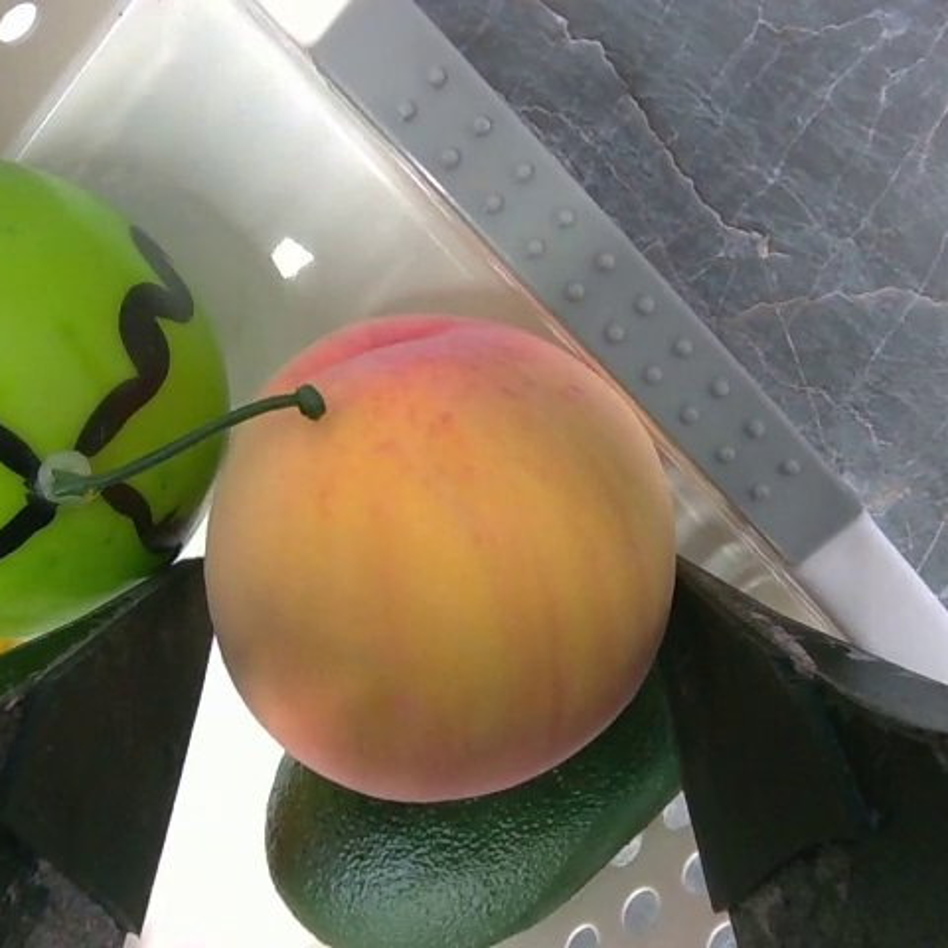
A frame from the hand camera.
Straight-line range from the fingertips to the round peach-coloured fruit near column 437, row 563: 0.050 m.
